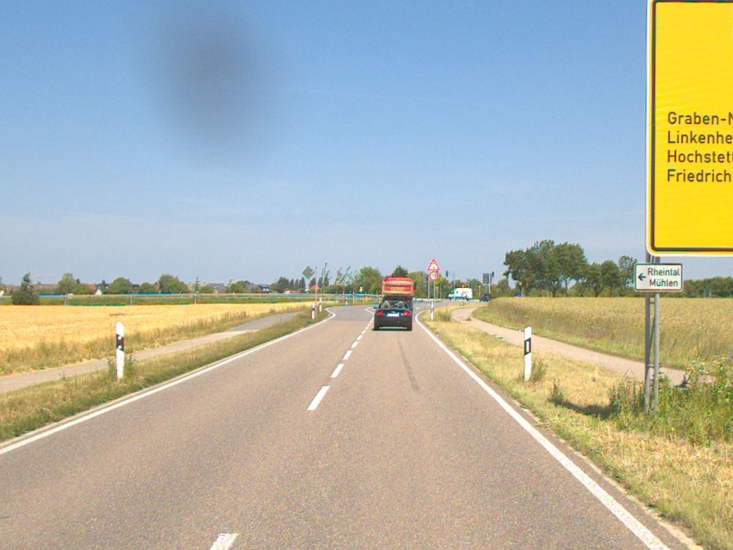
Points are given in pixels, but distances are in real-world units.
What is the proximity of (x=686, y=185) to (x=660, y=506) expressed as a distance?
5.90 meters

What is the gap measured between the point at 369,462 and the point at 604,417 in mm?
4862

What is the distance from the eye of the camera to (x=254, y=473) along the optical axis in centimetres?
967

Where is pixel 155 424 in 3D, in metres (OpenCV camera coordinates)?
(-2.59, 1.75, 13.54)

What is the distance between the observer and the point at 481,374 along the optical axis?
22.3 m

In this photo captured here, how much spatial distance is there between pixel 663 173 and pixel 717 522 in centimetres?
661

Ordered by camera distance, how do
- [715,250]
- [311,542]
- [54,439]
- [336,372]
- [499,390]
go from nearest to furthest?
1. [311,542]
2. [54,439]
3. [715,250]
4. [499,390]
5. [336,372]

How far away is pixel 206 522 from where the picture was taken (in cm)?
756

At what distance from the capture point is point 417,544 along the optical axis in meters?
6.86

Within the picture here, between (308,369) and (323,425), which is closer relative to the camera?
(323,425)

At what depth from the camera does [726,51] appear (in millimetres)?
13127

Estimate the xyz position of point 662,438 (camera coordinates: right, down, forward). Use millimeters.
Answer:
(3305, 1740, 12062)

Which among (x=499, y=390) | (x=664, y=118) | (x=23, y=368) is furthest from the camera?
(x=23, y=368)

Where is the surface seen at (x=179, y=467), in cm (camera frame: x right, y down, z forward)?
(-170, 168, 1003)

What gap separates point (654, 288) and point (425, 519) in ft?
21.7

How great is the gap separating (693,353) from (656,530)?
27.7 meters

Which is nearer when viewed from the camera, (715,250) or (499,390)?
(715,250)

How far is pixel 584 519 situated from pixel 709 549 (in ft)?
3.44

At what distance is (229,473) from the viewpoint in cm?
966

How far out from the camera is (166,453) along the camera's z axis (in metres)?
11.0

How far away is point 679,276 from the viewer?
13.1 m

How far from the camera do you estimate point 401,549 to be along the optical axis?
6737 millimetres

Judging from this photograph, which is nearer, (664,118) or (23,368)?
(664,118)
